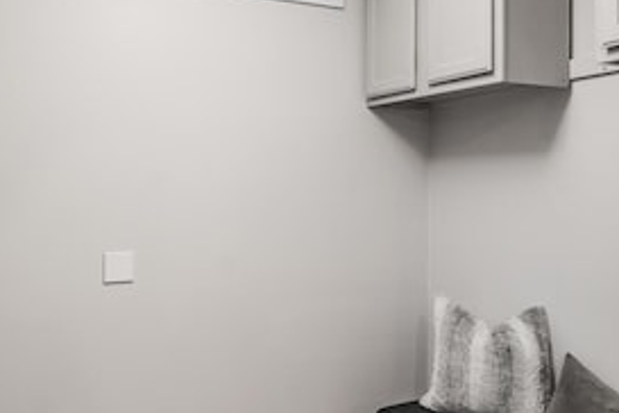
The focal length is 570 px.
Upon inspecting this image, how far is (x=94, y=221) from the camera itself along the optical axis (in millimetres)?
2110

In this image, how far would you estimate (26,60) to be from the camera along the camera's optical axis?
1.95 meters

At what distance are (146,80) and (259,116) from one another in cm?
51

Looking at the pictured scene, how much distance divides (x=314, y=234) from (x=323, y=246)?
0.07 m

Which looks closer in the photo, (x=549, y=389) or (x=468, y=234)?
(x=549, y=389)

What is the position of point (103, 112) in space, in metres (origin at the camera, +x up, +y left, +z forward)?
(0.36, 0.80, 2.10)

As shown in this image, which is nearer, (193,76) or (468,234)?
(193,76)

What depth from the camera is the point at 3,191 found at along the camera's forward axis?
1.94 meters

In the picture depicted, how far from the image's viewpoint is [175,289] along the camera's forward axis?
7.51 ft

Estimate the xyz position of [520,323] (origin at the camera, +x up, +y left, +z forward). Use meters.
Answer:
(-0.44, -0.78, 2.32)

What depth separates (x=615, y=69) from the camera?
1993 mm

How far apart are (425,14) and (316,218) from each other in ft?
3.18

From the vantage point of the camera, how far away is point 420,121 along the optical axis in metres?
2.86

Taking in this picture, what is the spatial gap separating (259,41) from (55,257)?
3.98 ft

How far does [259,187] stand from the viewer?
246cm

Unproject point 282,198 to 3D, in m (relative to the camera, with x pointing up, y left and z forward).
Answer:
(0.04, 0.14, 2.52)

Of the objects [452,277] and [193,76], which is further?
[452,277]

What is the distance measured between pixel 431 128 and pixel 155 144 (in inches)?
54.1

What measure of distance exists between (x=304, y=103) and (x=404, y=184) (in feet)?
2.15

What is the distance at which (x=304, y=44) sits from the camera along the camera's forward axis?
255cm

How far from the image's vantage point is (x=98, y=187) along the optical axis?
2112mm
